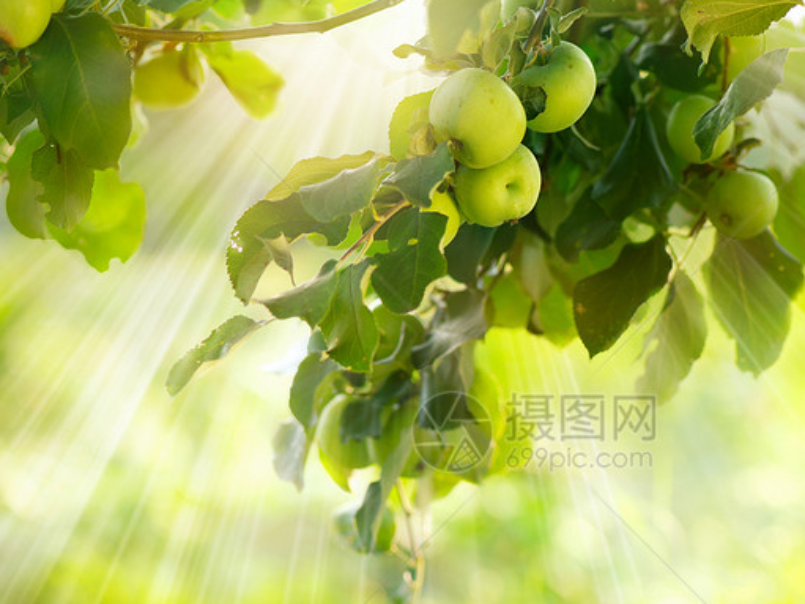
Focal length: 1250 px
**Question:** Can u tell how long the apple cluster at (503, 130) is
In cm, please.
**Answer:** 13.4 cm

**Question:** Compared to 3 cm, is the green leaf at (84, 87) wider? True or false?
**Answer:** true

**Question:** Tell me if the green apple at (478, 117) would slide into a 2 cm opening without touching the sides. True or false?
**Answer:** false

